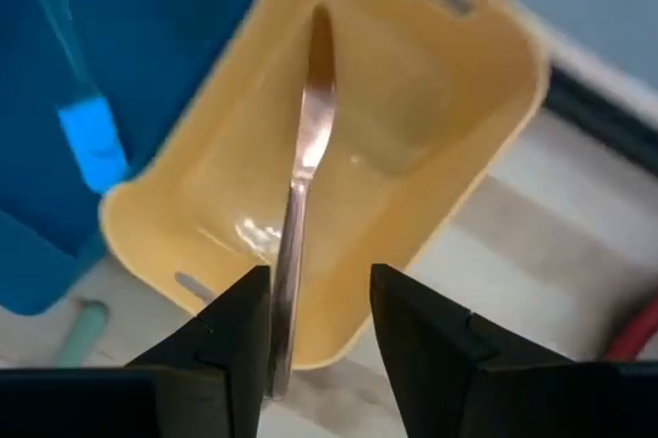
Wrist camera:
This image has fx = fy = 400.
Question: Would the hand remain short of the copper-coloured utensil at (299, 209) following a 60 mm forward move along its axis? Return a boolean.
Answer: true

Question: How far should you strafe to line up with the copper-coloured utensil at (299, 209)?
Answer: 6 mm left

